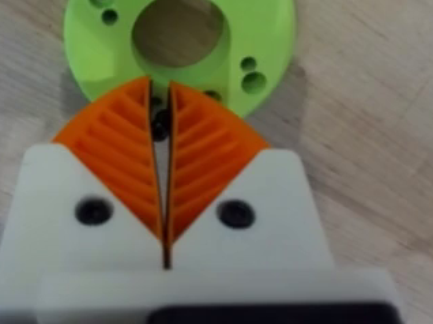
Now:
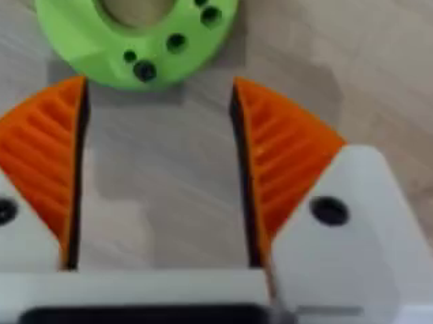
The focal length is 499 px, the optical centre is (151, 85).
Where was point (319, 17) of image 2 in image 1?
[380, 62]
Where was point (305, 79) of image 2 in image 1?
[356, 125]
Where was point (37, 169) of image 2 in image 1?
moved
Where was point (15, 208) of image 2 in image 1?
on the gripper
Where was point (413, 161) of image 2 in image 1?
out of view
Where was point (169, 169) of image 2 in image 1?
hidden
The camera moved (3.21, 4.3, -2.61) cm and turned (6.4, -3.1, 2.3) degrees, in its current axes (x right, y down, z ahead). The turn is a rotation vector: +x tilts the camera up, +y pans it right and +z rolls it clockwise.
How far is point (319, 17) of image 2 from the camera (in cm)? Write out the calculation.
Match in image 1: (380, 62)
Lens distortion: small
Corrected for the turn = (380, 62) rotated by (-6.4, 3.1, -2.3) degrees = (414, 108)
Shift in x = 414 - 319 = 95 px
Pixels from centre = 414 - 151 = 263 px
Depth = (focal length * move right - pixels from centre * move ahead) / shift = (499 * 3.21 - 263 * (-2.61)) / 95 = (1601.79 - (-686.43)) / 95 = 2288.22 / 95 = 24.1 cm
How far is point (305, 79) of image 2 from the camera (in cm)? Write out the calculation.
Match in image 1: (356, 125)
Lens distortion: small
Corrected for the turn = (356, 125) rotated by (-6.4, 3.1, -2.3) degrees = (394, 174)
Shift in y = 174 - 79 = 95 px
Pixels from centre = 174 - 85 = 89 px
Depth = (focal length * move down - pixels from centre * move ahead) / shift = (499 * 4.3 - 89 * (-2.61)) / 95 = (2145.7 - (-232.29)) / 95 = 2377.99 / 95 = 25.0 cm
